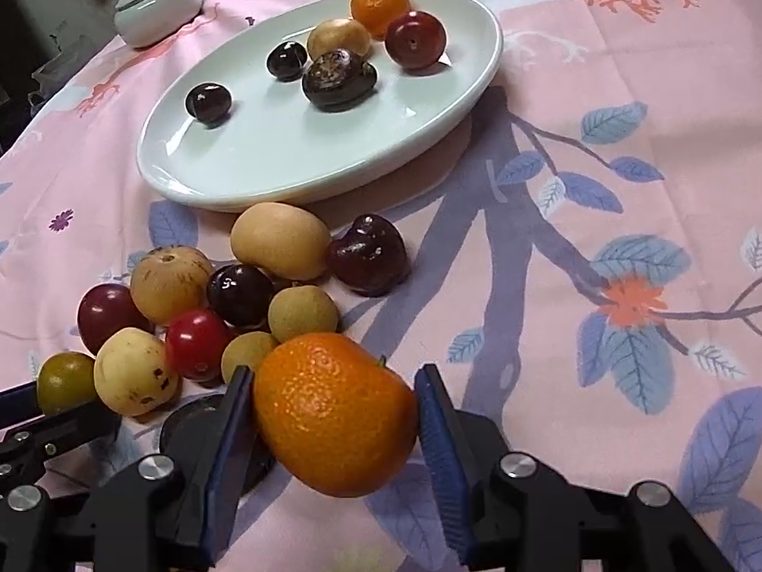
toward the small orange at (335, 416), the camera-relative depth direction for the white plate at (284, 149): closer
The vertical direction in the picture that takes the small orange at (335, 416) to the white plate at (284, 149) is up.
